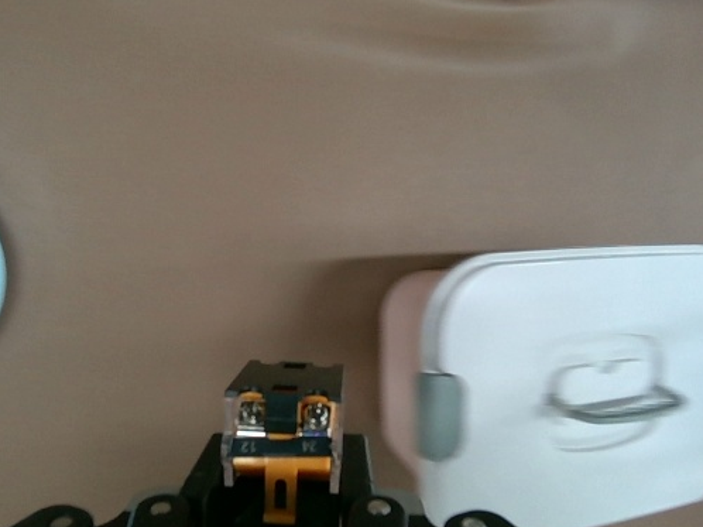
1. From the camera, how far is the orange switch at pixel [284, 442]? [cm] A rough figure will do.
12 cm, roughly.
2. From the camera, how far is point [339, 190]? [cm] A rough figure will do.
53 cm, roughly.
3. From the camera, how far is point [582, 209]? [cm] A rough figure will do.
63 cm, roughly.
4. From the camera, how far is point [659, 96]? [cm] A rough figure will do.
66 cm, roughly.
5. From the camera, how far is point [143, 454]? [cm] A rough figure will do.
48 cm, roughly.
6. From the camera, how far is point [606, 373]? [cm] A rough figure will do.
46 cm, roughly.
